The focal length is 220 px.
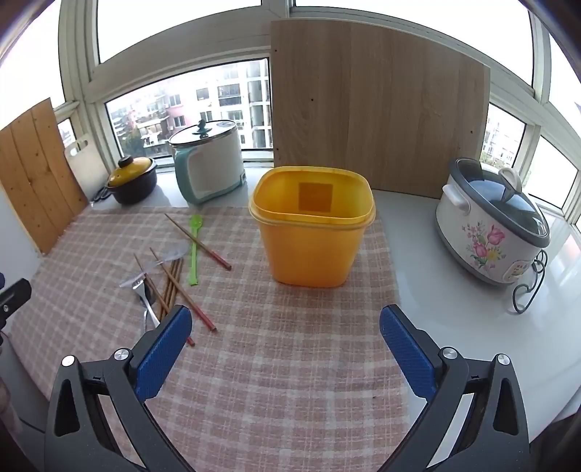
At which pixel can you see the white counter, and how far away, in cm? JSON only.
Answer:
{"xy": [417, 291], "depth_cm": 30.8}

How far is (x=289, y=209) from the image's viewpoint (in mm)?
342

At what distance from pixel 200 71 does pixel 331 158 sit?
0.449m

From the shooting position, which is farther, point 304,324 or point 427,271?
point 427,271

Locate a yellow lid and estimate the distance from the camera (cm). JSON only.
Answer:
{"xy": [130, 171], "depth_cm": 47.5}

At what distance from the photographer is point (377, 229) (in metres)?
0.403

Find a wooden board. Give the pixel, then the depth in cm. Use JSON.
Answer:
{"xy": [377, 120], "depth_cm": 41.4}

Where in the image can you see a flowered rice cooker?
[494,232]

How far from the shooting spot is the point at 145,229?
1.429 feet

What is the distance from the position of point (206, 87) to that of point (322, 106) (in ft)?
1.150

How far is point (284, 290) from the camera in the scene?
0.326 metres

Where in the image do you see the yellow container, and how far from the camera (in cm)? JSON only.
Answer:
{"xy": [312, 251], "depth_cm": 25.7}

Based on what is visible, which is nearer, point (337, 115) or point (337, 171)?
point (337, 171)

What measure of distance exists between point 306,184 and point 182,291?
24.9 cm

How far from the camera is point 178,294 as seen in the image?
323 millimetres

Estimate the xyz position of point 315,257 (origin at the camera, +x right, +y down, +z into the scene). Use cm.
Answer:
(3.5, 2.0, 26.8)

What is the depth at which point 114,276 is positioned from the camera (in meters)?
0.344

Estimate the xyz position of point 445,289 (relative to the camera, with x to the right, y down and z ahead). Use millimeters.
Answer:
(272, 81, 305)

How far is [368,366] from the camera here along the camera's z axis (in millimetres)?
236

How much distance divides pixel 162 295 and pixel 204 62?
56.7 cm

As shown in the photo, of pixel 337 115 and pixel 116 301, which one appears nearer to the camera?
pixel 116 301

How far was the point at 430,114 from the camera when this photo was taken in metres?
0.373
